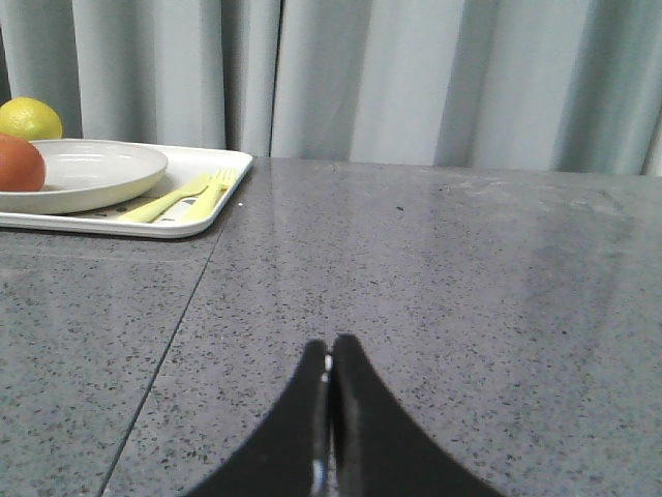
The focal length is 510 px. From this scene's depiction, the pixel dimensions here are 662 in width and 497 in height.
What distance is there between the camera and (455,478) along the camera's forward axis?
63mm

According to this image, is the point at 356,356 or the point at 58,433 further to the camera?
the point at 58,433

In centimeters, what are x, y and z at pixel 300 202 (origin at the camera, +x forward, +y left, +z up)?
(52.6, 2.8, 3.5)

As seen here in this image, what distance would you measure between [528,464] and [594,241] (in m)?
0.314

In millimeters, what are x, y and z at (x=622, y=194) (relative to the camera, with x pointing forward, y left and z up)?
(633, -363, 52)

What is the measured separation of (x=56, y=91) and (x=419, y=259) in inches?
22.56

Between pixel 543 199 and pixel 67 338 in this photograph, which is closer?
pixel 67 338

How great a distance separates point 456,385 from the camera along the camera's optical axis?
266mm

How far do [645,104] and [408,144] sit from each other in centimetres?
31.8

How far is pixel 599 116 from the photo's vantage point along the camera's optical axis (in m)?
0.725

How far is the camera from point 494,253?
0.433 meters

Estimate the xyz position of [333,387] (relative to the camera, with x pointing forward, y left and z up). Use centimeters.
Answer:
(9.1, -0.1, -2.7)

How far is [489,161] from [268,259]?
0.466 meters

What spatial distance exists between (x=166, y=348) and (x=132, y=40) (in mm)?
537

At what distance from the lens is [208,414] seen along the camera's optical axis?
0.235 m

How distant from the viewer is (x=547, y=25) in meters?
0.656

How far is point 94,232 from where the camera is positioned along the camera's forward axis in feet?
1.356

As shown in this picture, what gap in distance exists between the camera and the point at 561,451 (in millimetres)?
228

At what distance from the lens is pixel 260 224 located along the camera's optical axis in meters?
0.462

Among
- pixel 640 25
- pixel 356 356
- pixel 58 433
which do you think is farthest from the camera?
pixel 640 25

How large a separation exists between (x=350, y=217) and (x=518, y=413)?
0.897ft

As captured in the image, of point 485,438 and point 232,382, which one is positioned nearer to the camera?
point 485,438

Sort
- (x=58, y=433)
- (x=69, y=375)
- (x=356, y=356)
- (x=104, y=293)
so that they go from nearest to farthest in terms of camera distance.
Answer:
(x=356, y=356), (x=58, y=433), (x=69, y=375), (x=104, y=293)
